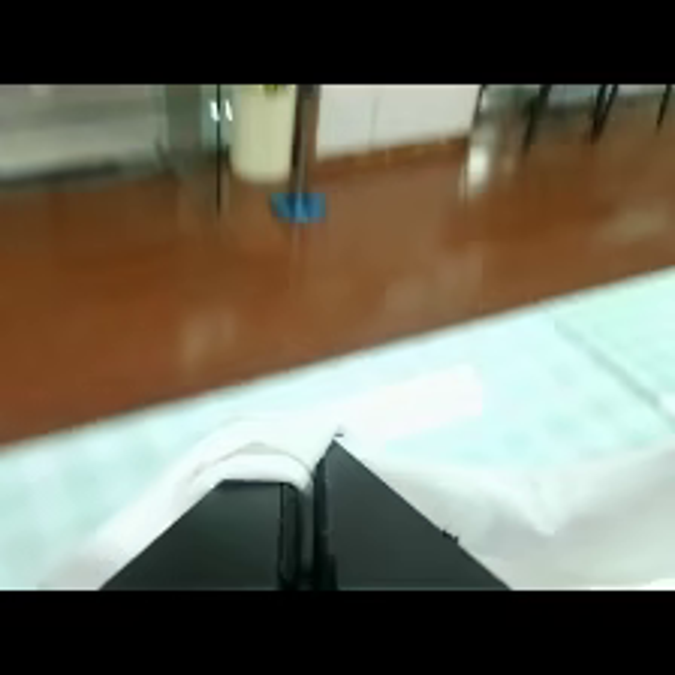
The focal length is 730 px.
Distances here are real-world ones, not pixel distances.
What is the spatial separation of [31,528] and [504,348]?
719 mm

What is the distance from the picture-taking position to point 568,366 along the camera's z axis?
1.10 meters

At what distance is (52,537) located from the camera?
31.56 inches

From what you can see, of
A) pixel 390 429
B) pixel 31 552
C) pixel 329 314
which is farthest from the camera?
pixel 329 314

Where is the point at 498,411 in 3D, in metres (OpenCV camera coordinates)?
(0.258, 0.087, 1.016)

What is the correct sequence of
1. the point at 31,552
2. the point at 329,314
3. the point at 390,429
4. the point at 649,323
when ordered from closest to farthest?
the point at 31,552
the point at 390,429
the point at 649,323
the point at 329,314

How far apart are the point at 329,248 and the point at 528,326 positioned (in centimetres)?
110.2

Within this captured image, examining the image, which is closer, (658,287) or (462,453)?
(462,453)

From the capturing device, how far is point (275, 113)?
2167mm

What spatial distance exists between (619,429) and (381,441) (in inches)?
13.37

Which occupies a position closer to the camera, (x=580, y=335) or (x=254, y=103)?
(x=580, y=335)

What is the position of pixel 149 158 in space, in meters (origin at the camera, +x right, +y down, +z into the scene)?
(-0.542, -0.626, 2.367)

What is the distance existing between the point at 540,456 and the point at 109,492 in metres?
0.55

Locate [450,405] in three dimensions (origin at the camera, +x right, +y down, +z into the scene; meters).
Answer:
(0.191, 0.079, 1.020)

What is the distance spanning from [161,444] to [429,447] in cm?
34.8

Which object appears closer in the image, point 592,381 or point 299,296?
point 592,381

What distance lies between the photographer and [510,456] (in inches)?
37.52

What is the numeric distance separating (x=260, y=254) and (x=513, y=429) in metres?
1.28

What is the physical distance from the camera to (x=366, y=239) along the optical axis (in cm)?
225.8

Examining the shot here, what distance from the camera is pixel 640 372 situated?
3.628ft

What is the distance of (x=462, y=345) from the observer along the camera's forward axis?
1.12 meters

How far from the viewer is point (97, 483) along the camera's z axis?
86.6 cm

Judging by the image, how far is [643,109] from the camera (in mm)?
3333
